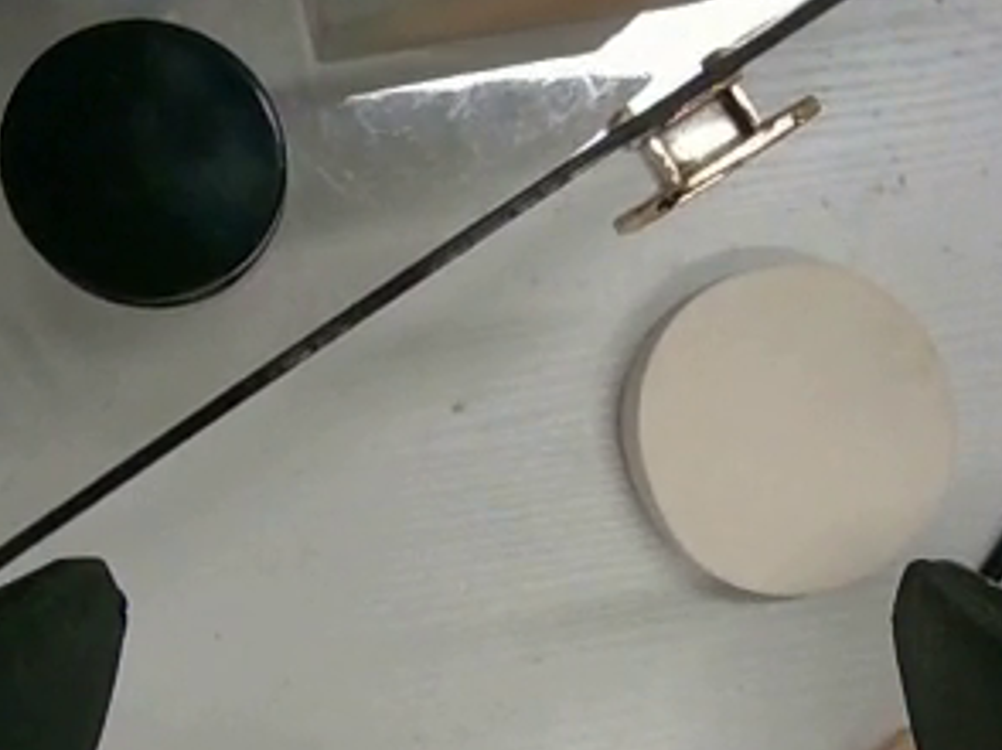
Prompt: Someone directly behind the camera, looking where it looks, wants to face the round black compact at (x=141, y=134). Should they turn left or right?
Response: left

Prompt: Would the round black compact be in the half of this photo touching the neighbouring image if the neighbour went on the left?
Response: yes

